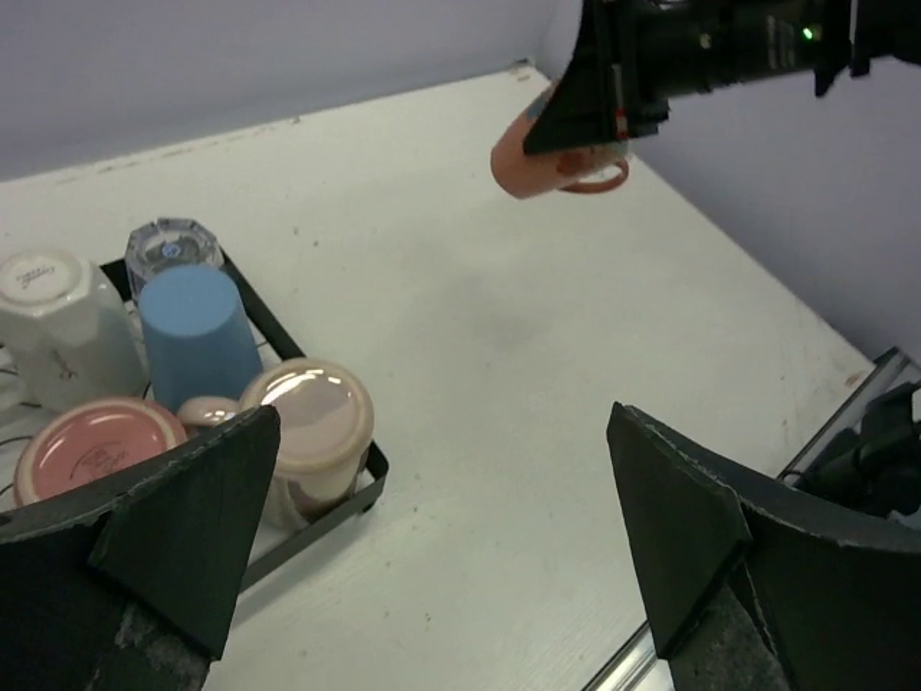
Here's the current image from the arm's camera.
Input: In the camera view, which side of the pale beige cup located at (324, 406), right or left, faces toward the gripper?
a: left
b: right
Output: b
Input: Suppose the picture is drawn on a screen starting at its top row. Which shows up first, the pink cup located at (107, 435) or the white mug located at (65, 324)?
a: the pink cup
b: the white mug
Output: b
Input: If someone accidentally deleted half the image and the white mug vanished, which half went, left or right?
a: left
b: right
Output: a
Input: Which side of the pale beige cup located at (324, 406) is the midpoint between the white mug and the pale beige cup located at (324, 406), right or left?
a: left
b: right
Output: a
Input: Counting everything to the gripper's left as seen by the camera, is the pink cup located at (107, 435) one of the things counted?
a: yes
b: no
Output: a
Input: If this photo were flipped upside down, would the pink cup located at (107, 435) appear below the white mug?
a: no
b: yes
Output: a
